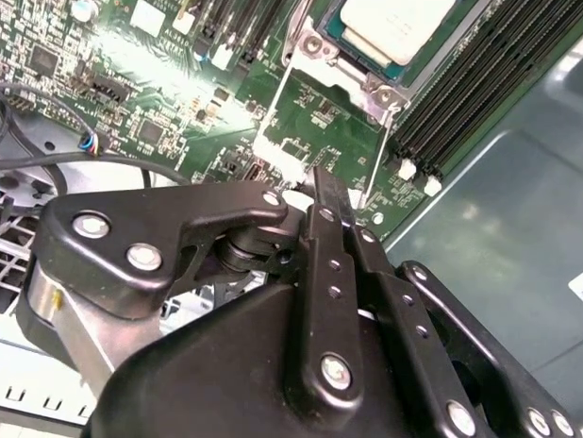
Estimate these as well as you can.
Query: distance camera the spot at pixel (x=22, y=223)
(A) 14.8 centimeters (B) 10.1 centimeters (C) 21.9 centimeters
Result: C
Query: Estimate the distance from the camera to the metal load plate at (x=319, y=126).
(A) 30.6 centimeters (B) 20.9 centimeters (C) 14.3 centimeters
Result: B
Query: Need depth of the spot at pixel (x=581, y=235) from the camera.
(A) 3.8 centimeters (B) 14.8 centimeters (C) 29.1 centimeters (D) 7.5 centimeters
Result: B
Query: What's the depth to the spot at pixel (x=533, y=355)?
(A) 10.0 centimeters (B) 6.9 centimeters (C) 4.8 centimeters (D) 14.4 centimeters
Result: D
